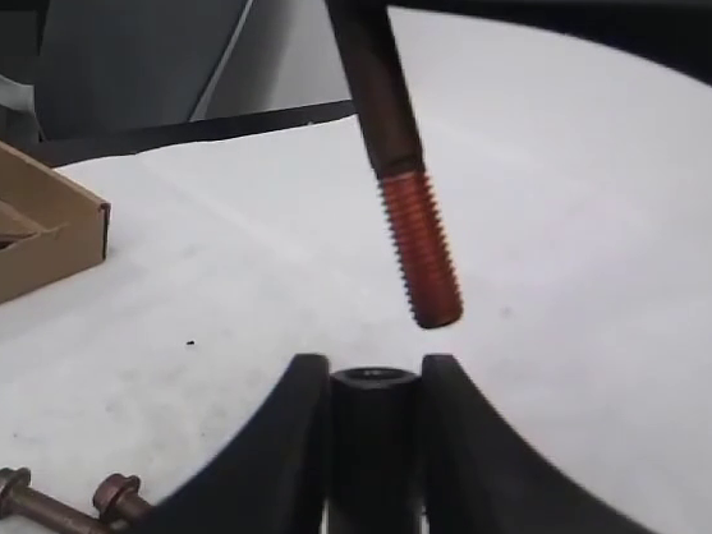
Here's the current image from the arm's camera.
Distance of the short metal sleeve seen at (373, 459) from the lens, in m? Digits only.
0.105
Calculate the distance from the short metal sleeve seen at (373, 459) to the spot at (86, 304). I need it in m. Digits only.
0.307
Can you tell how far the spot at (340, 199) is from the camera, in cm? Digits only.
55.2
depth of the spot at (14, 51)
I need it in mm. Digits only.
1196
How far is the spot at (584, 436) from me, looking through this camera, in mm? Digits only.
352
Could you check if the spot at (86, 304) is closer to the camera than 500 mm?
yes
